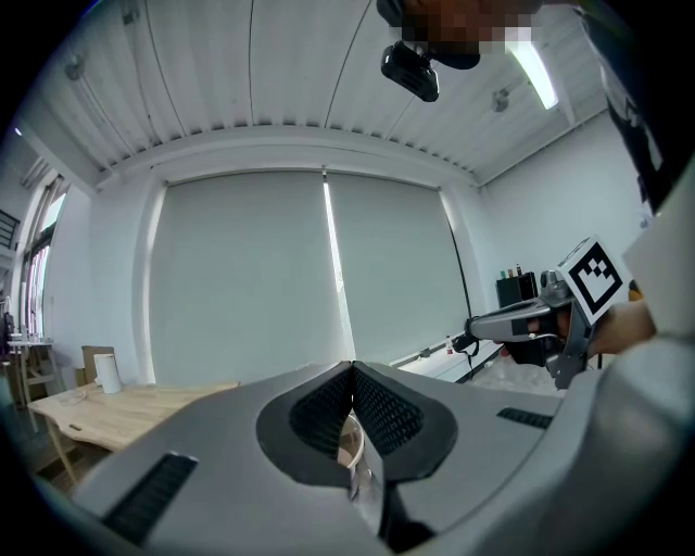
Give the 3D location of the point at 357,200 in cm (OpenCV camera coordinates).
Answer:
(7.1, -84.5, 162.8)

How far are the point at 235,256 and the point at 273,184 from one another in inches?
31.52

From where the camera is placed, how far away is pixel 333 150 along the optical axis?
1.46 meters

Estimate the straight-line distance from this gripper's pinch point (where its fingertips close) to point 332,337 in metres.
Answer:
1.34

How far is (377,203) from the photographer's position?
1708mm

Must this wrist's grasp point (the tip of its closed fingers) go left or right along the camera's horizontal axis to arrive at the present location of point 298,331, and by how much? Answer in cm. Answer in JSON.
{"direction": "left", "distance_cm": 44.3}

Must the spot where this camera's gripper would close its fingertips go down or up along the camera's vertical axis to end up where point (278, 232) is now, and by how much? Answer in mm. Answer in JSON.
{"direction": "up", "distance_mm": 469}

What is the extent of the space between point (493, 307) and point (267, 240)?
110.08 inches

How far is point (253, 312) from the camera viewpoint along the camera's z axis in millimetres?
1182

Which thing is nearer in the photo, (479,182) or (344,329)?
(344,329)

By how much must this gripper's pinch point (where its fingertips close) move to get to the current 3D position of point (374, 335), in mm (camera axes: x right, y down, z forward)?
(200, 446, 1327)

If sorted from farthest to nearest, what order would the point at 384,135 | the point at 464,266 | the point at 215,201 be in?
the point at 464,266 > the point at 384,135 > the point at 215,201

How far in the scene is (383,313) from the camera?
1506mm

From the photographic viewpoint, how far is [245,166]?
126.8 cm

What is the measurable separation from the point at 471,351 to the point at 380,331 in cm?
114.3

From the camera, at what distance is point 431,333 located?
166.5 cm

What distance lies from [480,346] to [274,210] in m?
2.68

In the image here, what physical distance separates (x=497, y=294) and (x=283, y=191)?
9.770ft

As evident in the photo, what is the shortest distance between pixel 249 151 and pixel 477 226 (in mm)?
2956

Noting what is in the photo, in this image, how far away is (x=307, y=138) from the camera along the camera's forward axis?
1.27 meters

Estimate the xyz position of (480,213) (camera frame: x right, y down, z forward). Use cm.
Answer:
(204.3, -105.8, 208.7)

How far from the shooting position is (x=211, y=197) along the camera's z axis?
1167mm

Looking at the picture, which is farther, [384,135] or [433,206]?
[433,206]

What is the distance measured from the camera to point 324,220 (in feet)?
4.90

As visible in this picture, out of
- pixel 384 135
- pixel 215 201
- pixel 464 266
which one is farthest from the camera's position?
pixel 464 266

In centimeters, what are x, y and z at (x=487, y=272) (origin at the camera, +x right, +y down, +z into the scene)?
(185.3, -11.1, 186.0)

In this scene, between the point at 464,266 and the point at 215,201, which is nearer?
the point at 215,201
